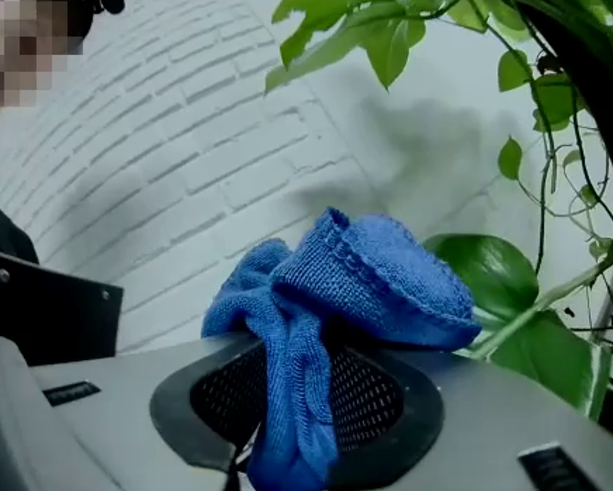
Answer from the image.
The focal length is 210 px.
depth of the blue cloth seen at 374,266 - 7.5 centimetres.
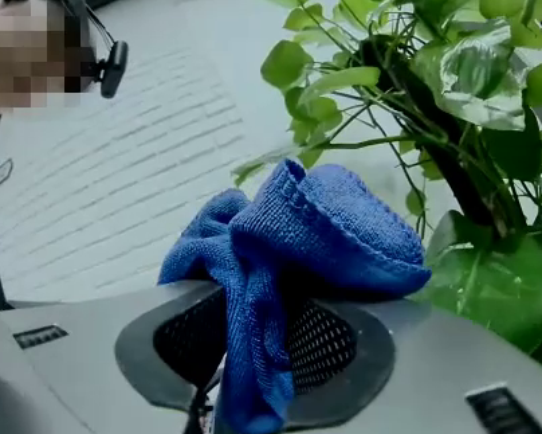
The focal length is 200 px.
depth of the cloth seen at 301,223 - 8.1 centimetres.
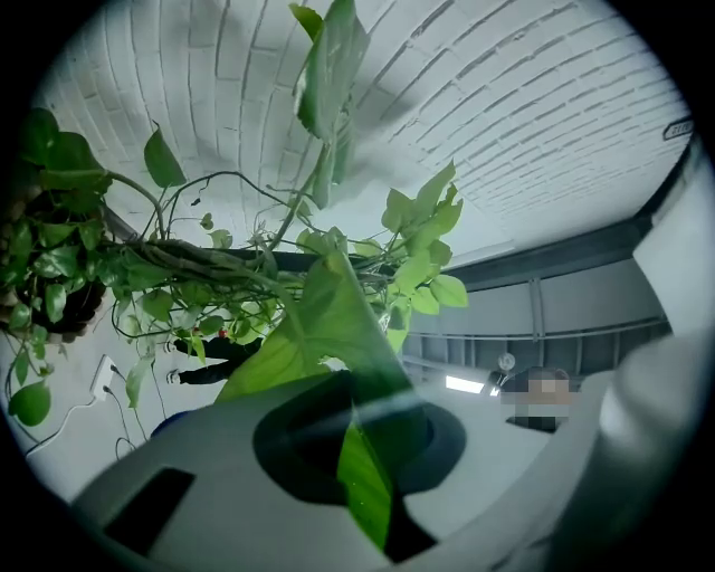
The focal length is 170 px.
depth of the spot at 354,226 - 89.0 centimetres.
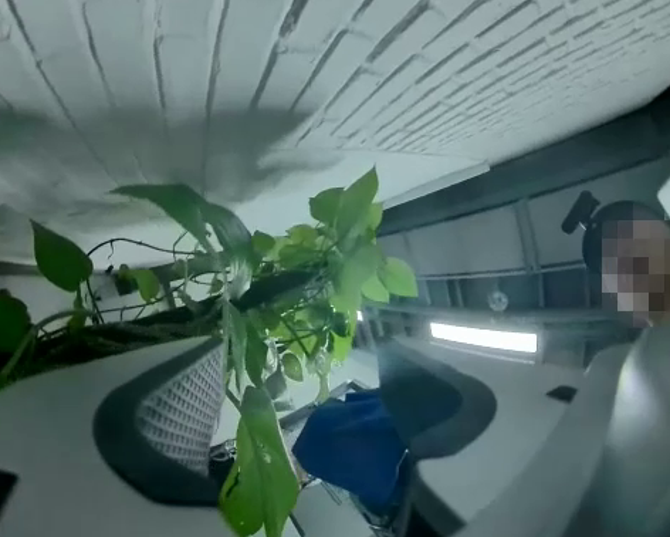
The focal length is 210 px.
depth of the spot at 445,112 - 44.4 centimetres.
